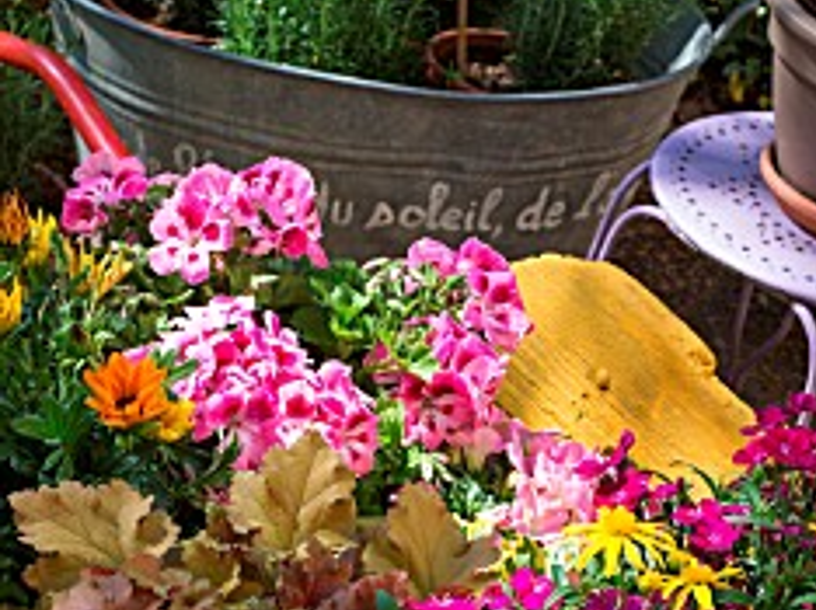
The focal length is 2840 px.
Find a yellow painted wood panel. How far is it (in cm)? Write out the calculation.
Position in the image: (618, 371)
Edges: (517, 277), (737, 468)
Span in the image = √((737 - 517)² + (468 - 277)²) = 291 px
Real span ≈ 19.2 cm
Distance from the camera = focal length · real span / span in the image = 2840 · 19.2 / 291 = 187.4 cm
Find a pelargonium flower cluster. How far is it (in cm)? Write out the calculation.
Position in the image: (204, 214)
Edges: (64, 203), (319, 224)
Span in the image = √((319 - 64)² + (224 - 203)²) = 256 px
Real span ≈ 16.5 cm
Distance from the camera = focal length · real span / span in the image = 2840 · 16.5 / 256 = 183.0 cm
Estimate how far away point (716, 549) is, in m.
1.630
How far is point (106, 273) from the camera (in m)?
1.794
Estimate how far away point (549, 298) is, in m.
1.899
